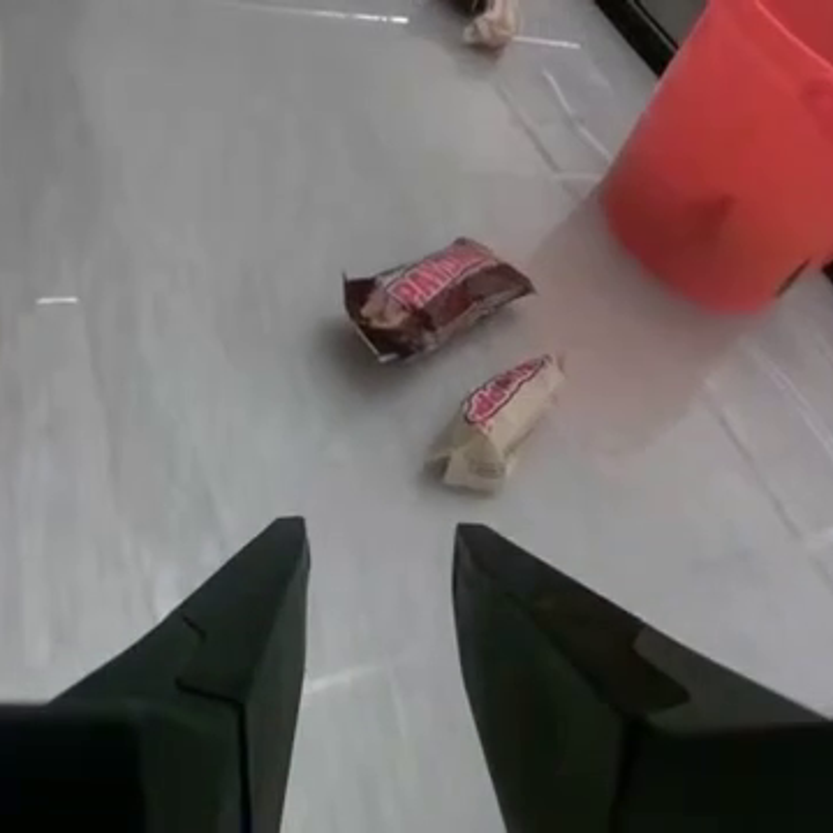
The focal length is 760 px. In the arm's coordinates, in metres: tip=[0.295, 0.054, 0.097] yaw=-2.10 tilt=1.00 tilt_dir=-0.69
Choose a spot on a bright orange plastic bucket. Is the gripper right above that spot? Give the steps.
Bright orange plastic bucket: pixel (824, 116)
Going straight down, the gripper lands at: (253, 727)
Error right in the image ≈ 0.192 m
Error up in the image ≈ 0.211 m
Image right, in the arm's axes = (cos(yaw), sin(yaw)) = (cos(-2.10), sin(-2.10)) = (-0.505, -0.863)
Image up, in the arm's axes = (-sin(yaw), cos(yaw)) = (0.863, -0.505)
Move = error right * image right + error up * image up = 0.192 * (-0.505, -0.863) + 0.211 * (0.863, -0.505) = (0.085, -0.272) m
New position = tip + move = (0.295, 0.054) + (0.085, -0.272) = (0.380, -0.218) m
Distance to move = sqrt(0.085^2 + (-0.272)^2) = 0.285 m
Lined up (within 0.02 m)? 0.285 >= 0.02, so no
